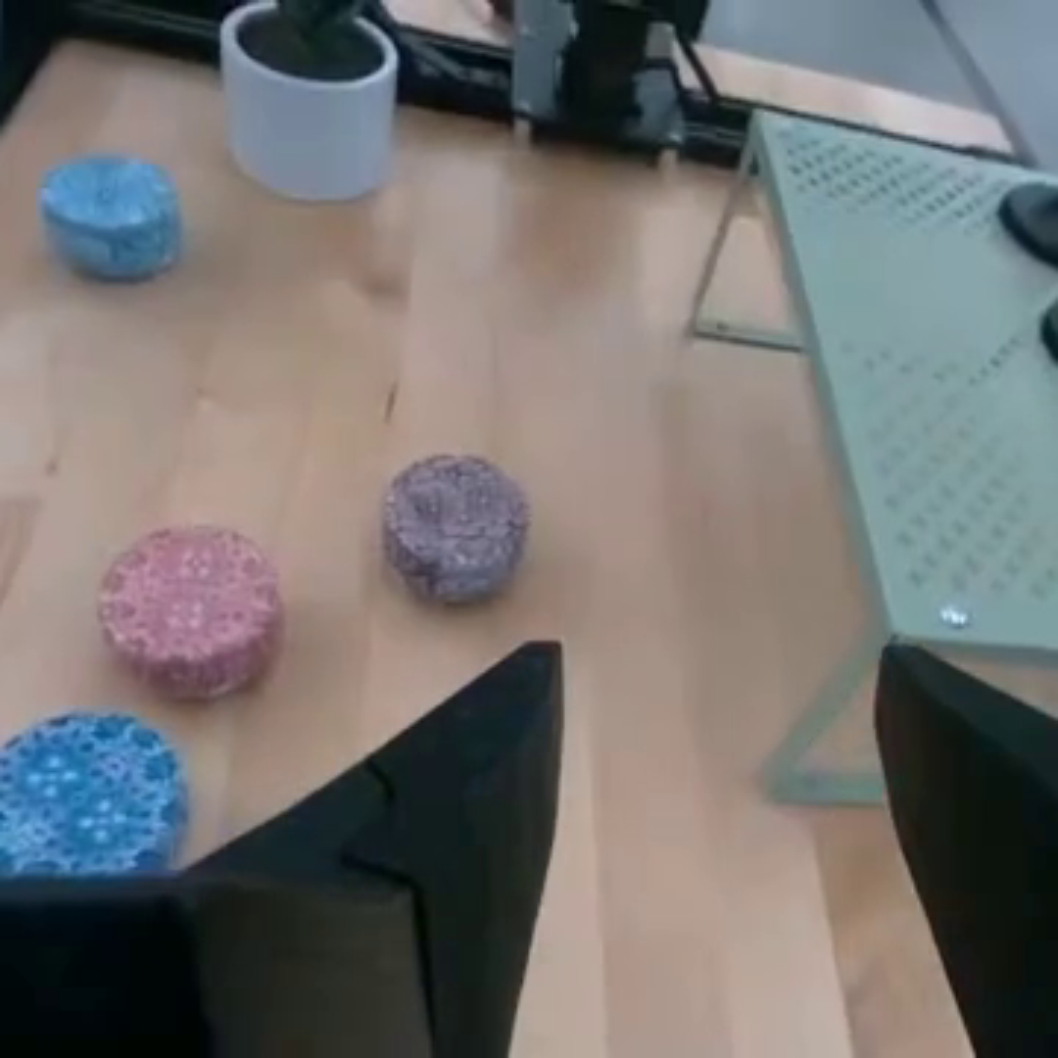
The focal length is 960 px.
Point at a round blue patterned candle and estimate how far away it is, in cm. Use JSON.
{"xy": [107, 195], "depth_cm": 46.8}
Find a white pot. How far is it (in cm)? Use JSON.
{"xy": [310, 127], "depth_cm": 53.0}
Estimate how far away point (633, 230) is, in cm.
63.3
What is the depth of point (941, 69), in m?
3.094
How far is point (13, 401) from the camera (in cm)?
42.9
